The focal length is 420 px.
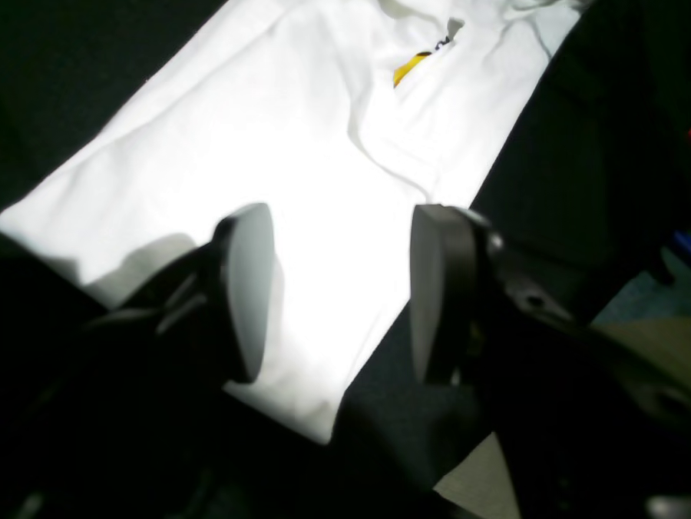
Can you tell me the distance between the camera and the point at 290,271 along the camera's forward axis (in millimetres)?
203

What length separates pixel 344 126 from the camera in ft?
0.752

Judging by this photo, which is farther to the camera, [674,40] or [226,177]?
[674,40]

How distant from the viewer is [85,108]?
0.189 metres

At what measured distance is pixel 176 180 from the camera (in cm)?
19.5

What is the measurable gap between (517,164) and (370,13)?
130 mm

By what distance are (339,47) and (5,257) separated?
19.2 centimetres

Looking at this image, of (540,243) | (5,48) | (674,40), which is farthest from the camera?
(674,40)

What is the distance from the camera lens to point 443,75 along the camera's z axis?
0.857 ft

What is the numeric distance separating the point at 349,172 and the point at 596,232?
18.0 cm

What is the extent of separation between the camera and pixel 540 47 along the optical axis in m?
0.297

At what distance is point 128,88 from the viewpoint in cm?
19.7

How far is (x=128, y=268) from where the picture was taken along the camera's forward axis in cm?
18.1

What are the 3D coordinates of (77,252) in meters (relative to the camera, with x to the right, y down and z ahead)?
(-0.112, -0.003, 0.176)

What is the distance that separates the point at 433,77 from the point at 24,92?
0.693ft

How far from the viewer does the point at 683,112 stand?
0.344 meters

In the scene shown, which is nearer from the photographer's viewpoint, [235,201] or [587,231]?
[235,201]

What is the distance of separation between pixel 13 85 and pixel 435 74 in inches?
8.56

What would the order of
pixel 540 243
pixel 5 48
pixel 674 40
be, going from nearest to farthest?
pixel 5 48 < pixel 540 243 < pixel 674 40

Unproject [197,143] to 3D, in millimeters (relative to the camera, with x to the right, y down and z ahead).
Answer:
(-71, -55, 202)

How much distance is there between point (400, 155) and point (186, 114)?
0.114 meters

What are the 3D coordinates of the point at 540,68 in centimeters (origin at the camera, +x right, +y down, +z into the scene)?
(13.8, -13.5, 29.3)
